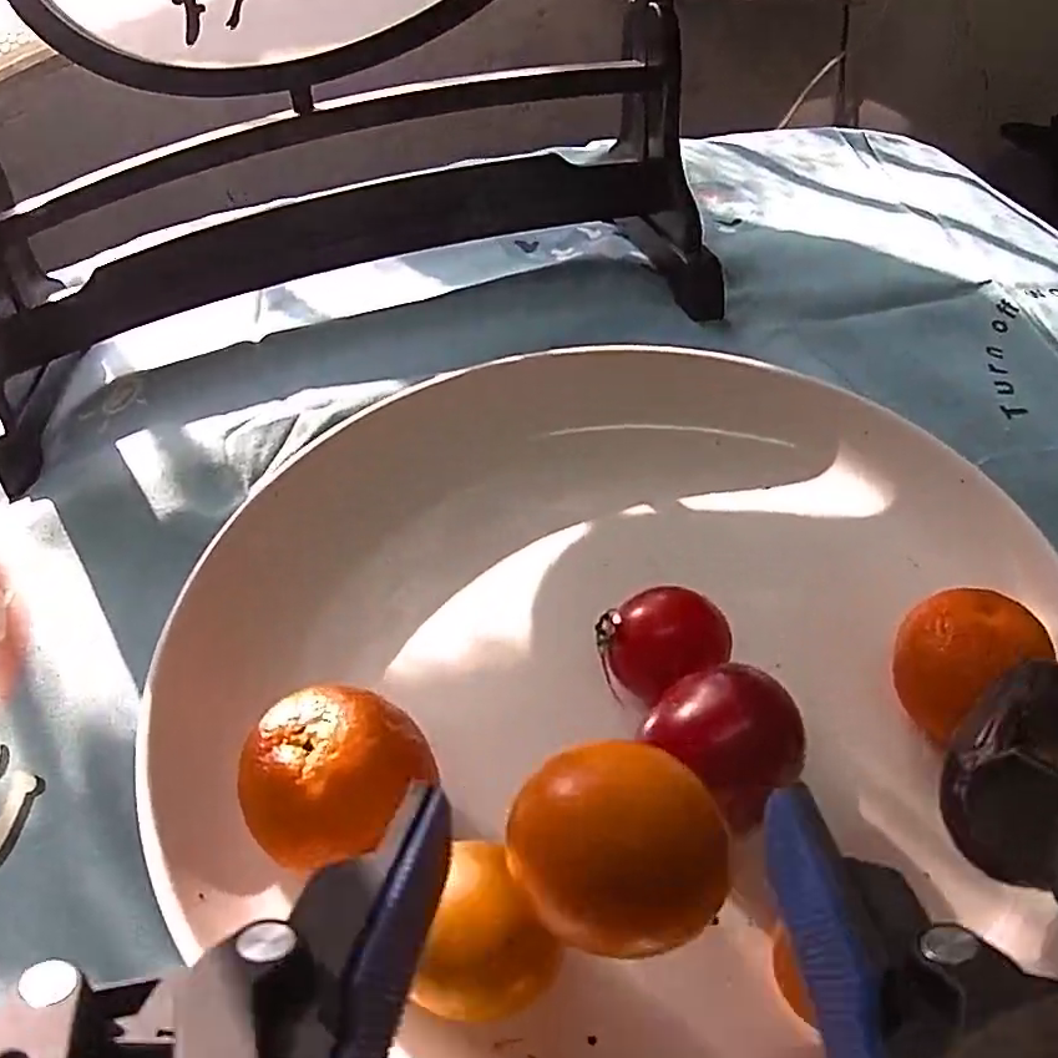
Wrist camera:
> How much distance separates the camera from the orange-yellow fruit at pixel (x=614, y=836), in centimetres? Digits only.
10.6
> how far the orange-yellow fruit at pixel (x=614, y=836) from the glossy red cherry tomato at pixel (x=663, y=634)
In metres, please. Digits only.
0.085
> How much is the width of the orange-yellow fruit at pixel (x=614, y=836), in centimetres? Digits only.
3.2
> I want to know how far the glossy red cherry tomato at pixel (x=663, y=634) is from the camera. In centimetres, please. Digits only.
18.6
